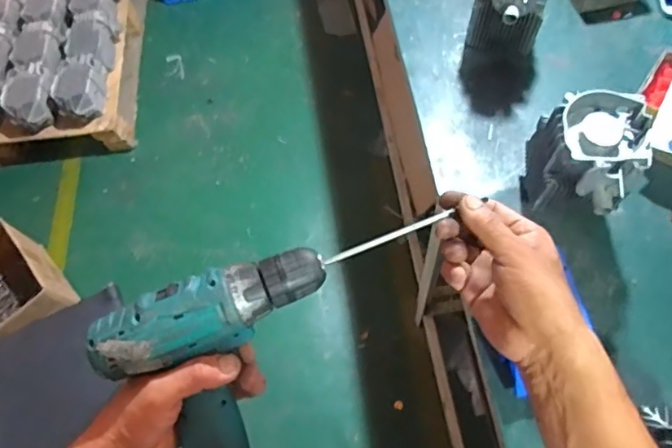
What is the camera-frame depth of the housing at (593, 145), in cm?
80.2
